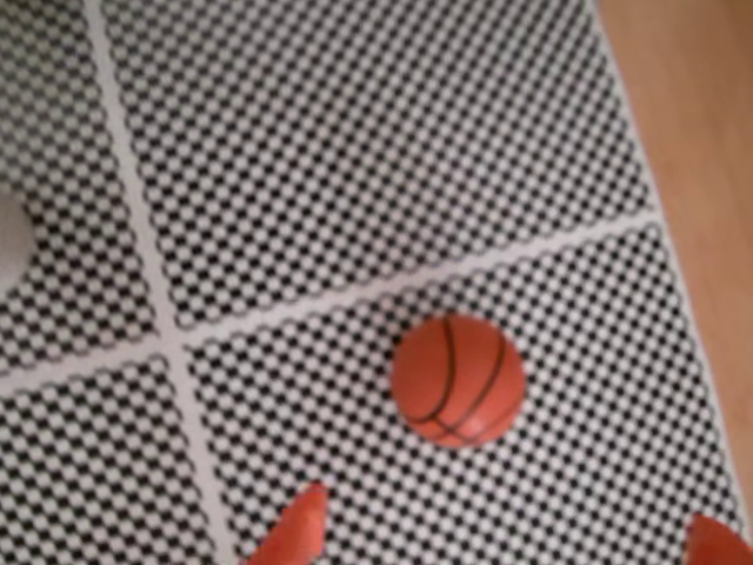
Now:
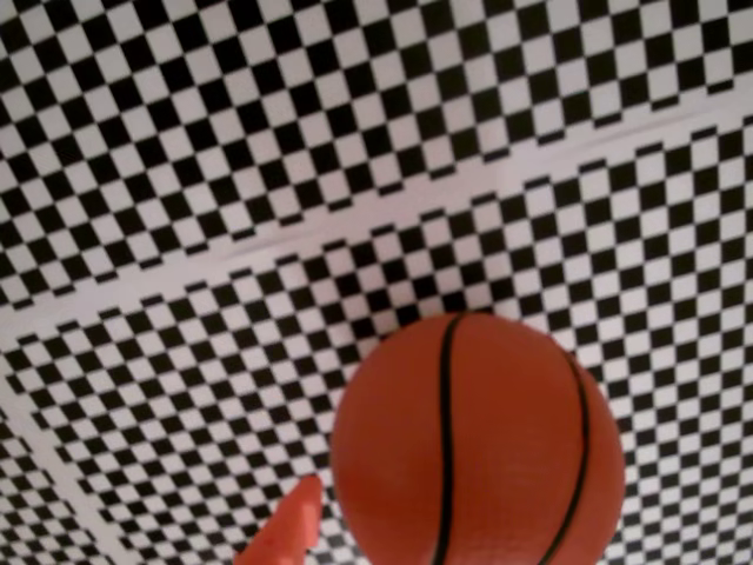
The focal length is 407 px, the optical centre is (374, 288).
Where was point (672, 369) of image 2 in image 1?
[567, 353]
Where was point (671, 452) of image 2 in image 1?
[580, 410]
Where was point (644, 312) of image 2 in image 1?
[545, 321]
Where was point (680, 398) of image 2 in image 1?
[576, 372]
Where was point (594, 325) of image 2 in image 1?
[521, 326]
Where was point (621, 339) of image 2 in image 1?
[537, 334]
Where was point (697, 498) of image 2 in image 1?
[606, 448]
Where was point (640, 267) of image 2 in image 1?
[538, 296]
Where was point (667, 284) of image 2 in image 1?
[553, 305]
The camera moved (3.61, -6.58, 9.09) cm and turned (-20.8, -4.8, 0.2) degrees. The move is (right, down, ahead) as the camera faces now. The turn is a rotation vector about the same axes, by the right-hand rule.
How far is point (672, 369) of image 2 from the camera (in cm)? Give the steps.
Match in image 1: (567, 353)
Lens distortion: small
Corrected for the turn = (567, 353) rotated by (20.8, 4.8, -0.2) degrees = (613, 202)
Disparity in y = 202 − 369 = -167 px
Pixels from centre = 202 − 288 = -86 px
Depth = (focal length × move down − pixels from centre × move ahead) ÷ disparity = (407 × (-6.58) − (-86) × 9.09) ÷ (-167) = (-2678.06 − (-781.74)) ÷ (-167) = -1896.32 ÷ (-167) = 11.4 cm
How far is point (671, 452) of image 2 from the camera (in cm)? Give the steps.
Match in image 1: (580, 410)
Lens distortion: small
Corrected for the turn = (580, 410) rotated by (20.8, 4.8, -0.2) degrees = (616, 260)
Disparity in y = 260 − 452 = -192 px
Pixels from centre = 260 − 288 = -28 px
Depth = (focal length × move down − pixels from centre × move ahead) ÷ disparity = (407 × (-6.58) − (-28) × 9.09) ÷ (-192) = (-2678.06 − (-254.52)) ÷ (-192) = -2423.54 ÷ (-192) = 12.6 cm
